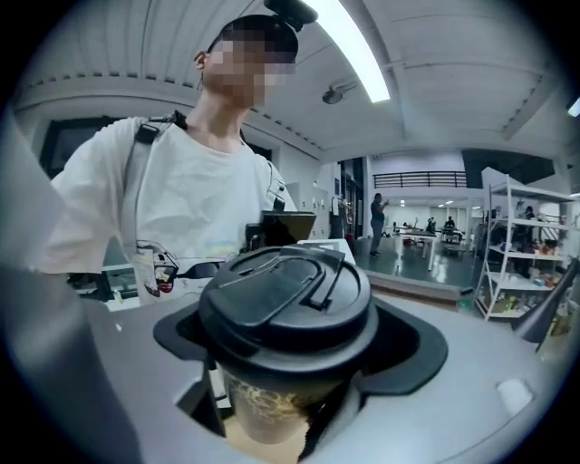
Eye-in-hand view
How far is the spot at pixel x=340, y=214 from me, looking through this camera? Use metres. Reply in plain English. The camera sees the spot at pixel x=340, y=214 at a depth of 3.27 m.
